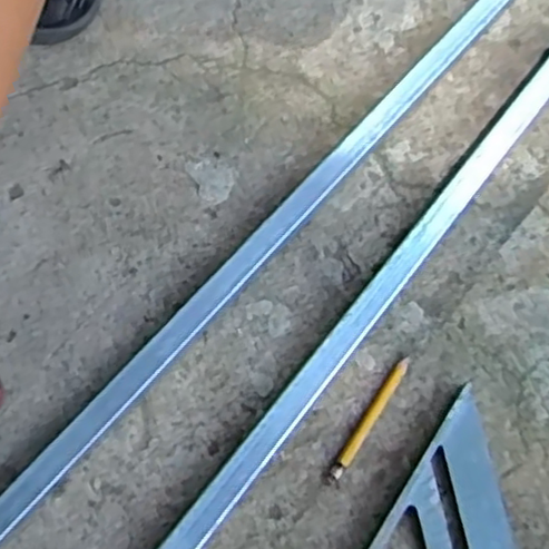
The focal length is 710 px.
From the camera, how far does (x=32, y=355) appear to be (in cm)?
50.3

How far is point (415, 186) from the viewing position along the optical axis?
0.552m

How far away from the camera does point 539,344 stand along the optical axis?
0.518 meters

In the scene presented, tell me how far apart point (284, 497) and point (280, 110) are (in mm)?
288

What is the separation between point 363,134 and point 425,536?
0.895ft

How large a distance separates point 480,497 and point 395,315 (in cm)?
12.5

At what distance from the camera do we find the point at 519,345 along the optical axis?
51.9 centimetres

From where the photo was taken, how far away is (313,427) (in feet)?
1.636

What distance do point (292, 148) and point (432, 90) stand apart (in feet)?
0.415

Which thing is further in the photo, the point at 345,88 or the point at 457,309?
the point at 345,88

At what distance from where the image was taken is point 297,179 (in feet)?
1.810

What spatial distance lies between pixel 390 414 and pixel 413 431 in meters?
0.019

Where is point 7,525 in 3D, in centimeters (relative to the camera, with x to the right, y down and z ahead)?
(-16.7, 15.4, 45.8)

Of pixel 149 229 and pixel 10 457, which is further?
pixel 149 229

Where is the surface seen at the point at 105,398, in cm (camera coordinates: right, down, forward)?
(-11.3, 8.0, 47.9)

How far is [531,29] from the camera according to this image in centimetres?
59.8

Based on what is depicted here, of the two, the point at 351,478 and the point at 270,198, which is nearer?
the point at 351,478

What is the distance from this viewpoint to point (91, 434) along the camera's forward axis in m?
0.473

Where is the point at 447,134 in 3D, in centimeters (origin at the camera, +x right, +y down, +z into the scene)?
(13.6, -11.3, 56.7)

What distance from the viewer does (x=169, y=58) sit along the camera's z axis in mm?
579

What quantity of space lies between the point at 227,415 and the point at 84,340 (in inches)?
4.50
